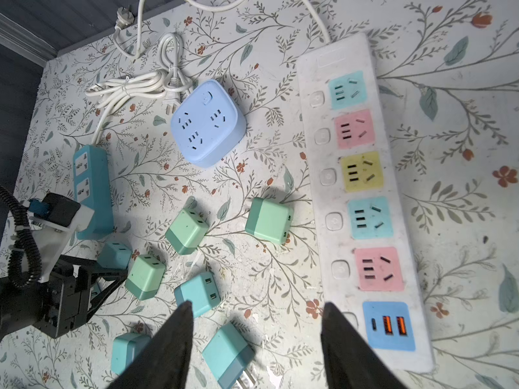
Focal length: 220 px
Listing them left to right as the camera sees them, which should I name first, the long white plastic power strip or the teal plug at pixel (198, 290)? The teal plug.
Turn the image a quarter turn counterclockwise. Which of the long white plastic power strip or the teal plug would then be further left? The long white plastic power strip.
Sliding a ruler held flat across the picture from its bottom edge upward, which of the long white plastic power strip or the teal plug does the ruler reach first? The teal plug.
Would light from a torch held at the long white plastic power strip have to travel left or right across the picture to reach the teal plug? Left.
